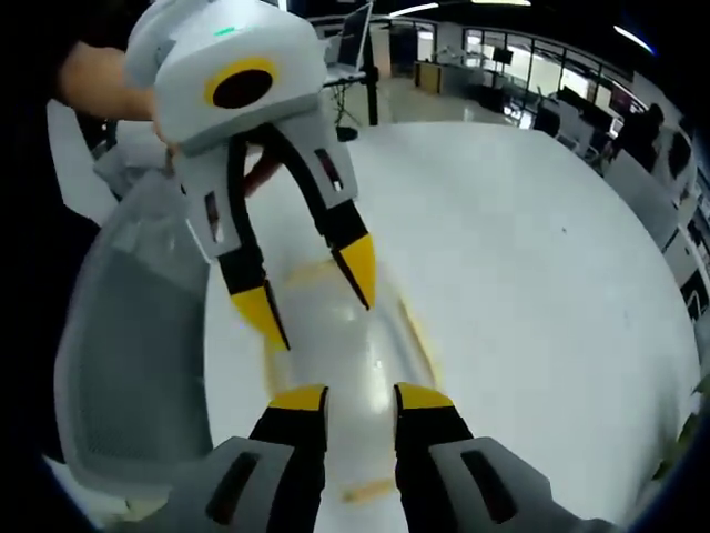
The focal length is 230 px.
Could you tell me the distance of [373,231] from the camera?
31.9cm

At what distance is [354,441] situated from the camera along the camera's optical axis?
6.95 inches

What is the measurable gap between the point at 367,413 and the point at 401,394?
0.391ft

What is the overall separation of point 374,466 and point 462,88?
511.1 centimetres

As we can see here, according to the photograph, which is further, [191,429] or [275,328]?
[191,429]

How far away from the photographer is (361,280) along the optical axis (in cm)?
14.4

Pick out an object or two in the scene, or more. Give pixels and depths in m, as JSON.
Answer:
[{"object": "container", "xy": [361, 333], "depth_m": 0.239}, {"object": "yellow latch", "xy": [417, 329], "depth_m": 0.236}]

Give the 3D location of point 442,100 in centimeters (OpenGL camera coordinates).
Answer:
(148.0, 307.0, -313.6)

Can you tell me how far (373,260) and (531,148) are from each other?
760 millimetres

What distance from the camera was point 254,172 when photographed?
0.139 meters

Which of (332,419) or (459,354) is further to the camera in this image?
(459,354)

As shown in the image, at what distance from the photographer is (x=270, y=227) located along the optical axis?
0.342 m

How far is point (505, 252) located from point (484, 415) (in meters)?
0.217

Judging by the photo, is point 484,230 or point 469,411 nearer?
point 469,411

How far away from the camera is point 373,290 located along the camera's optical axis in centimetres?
14.9

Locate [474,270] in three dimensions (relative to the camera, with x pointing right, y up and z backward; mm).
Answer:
(146, 4, -271)

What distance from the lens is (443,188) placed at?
0.371 metres

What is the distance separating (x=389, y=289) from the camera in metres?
0.266
